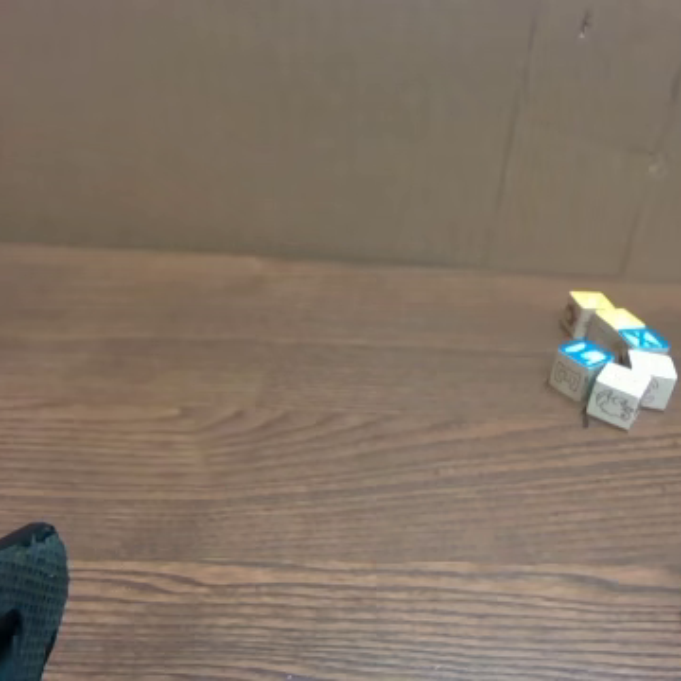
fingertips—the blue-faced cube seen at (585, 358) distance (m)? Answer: 0.364
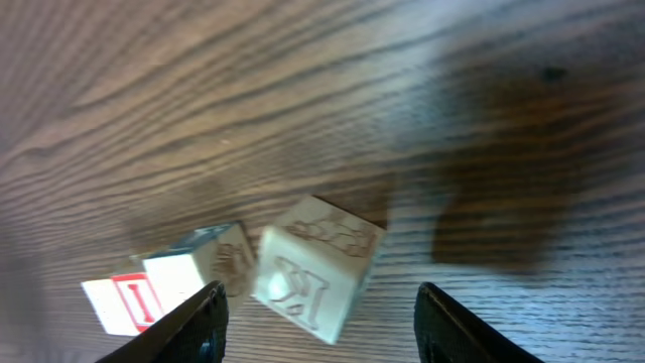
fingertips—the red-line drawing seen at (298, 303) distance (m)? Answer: 0.007
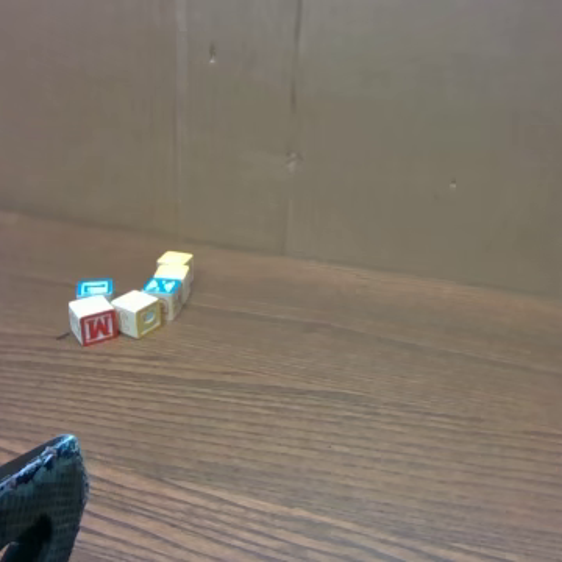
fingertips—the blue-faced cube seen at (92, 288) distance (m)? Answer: 0.431
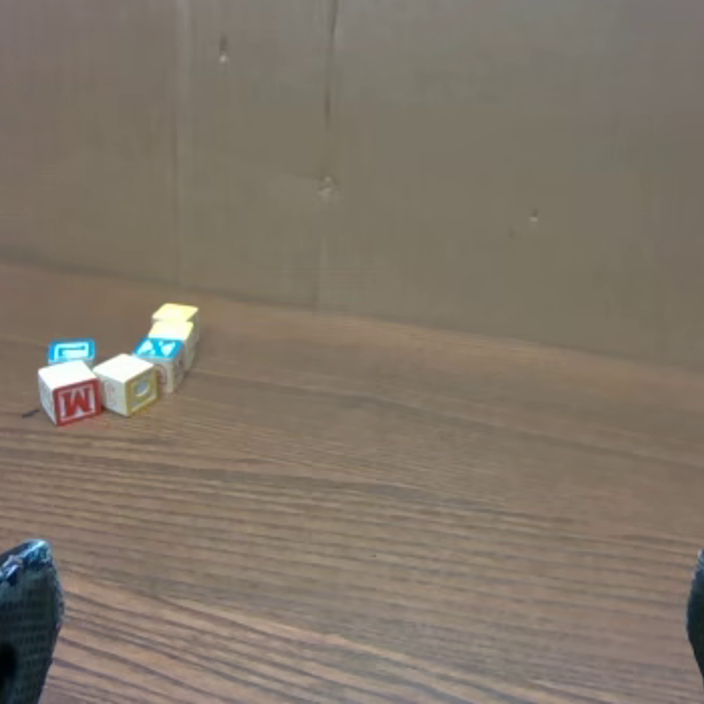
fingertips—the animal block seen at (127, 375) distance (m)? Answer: 0.390
